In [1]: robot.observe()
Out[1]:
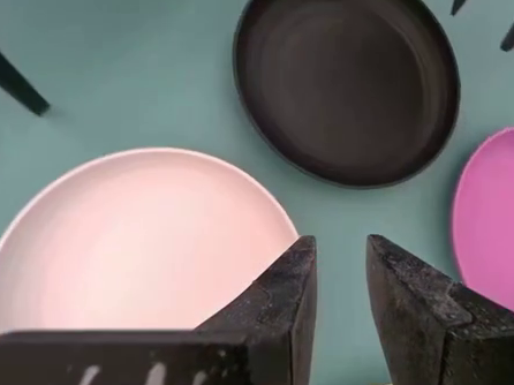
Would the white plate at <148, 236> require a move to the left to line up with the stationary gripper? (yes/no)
no
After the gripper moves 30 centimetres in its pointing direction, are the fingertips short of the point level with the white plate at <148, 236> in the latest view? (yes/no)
no
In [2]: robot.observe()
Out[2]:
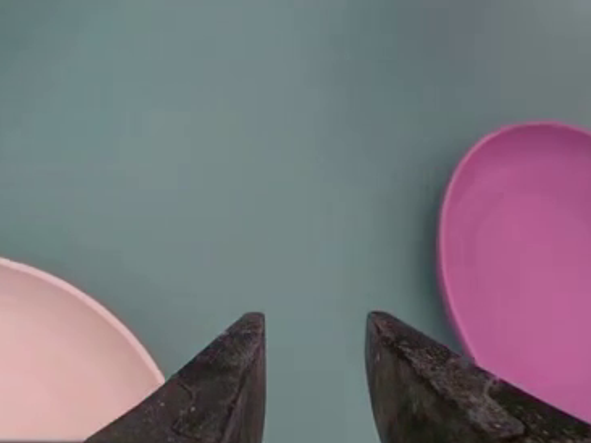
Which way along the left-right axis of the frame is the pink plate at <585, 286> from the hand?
right
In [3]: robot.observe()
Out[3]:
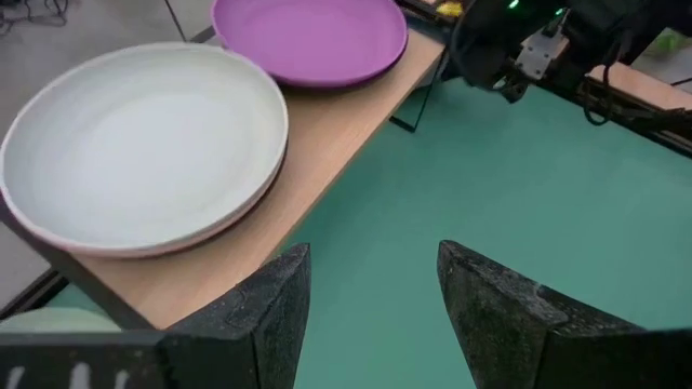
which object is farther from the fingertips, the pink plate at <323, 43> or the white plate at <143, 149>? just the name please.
pink plate
